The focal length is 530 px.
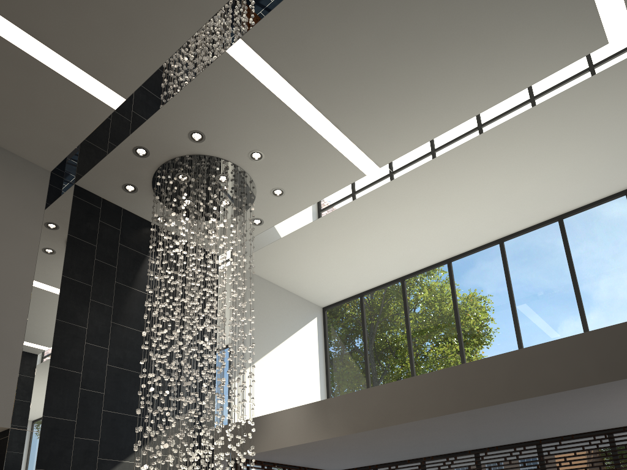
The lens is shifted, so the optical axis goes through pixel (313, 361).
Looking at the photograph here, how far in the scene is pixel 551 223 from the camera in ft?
25.2

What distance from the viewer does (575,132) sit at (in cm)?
607

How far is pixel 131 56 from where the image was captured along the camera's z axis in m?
4.93

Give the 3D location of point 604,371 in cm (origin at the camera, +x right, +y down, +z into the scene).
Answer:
(254, 8, 462)

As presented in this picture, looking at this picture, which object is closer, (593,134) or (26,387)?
(26,387)

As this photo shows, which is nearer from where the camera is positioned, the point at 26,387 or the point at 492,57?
the point at 492,57

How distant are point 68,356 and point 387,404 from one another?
364cm

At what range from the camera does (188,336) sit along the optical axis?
5780mm

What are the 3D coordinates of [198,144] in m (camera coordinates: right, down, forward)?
(-1.31, -2.48, 6.02)

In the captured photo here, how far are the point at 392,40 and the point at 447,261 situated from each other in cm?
423

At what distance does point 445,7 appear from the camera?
15.1 ft

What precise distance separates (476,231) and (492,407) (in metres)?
3.64

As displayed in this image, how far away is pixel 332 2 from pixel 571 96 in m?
2.78

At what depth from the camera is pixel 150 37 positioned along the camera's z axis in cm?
475

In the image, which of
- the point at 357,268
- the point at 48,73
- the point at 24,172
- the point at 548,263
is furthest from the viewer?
the point at 357,268

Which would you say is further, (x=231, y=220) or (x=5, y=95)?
(x=231, y=220)

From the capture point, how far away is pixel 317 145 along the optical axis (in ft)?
20.1

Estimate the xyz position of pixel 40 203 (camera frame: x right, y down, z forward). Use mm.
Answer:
(-3178, -1841, 6137)

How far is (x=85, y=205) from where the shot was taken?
21.7ft

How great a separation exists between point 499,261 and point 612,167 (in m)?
1.92

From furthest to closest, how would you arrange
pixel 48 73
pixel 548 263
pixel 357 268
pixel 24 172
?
1. pixel 357 268
2. pixel 548 263
3. pixel 24 172
4. pixel 48 73

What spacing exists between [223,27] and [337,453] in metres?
5.18

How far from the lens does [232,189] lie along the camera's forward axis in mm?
6771
